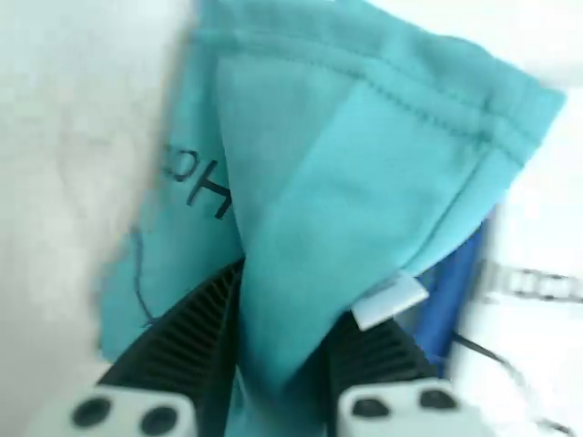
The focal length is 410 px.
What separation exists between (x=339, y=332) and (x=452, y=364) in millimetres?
100

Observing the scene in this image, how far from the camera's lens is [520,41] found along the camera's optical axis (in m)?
0.179

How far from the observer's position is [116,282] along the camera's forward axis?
18.8 centimetres

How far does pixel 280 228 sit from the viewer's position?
4.50 inches

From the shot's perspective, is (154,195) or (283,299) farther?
(154,195)

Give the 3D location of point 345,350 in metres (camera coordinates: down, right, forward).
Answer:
(0.030, 0.010, 0.094)

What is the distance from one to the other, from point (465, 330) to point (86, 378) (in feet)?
0.590

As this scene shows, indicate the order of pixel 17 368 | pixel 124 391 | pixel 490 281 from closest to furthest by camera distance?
1. pixel 124 391
2. pixel 490 281
3. pixel 17 368

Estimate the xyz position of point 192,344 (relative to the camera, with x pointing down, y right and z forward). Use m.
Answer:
(0.029, -0.025, 0.095)

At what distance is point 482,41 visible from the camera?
17.8cm

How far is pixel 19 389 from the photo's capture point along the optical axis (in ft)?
0.669

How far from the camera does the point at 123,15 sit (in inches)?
6.88

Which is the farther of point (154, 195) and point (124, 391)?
point (154, 195)

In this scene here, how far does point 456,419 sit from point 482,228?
0.112m

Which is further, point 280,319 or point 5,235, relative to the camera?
point 5,235

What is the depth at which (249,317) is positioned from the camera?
0.119 meters

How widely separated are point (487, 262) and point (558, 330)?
0.043 metres

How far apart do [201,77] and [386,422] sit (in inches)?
5.47

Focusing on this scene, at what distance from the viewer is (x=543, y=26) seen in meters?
0.178

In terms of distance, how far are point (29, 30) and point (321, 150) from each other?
150mm

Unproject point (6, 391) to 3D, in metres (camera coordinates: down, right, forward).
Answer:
(0.086, -0.147, 0.204)

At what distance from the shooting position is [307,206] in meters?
0.113

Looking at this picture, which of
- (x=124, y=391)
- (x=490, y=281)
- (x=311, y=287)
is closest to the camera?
(x=124, y=391)
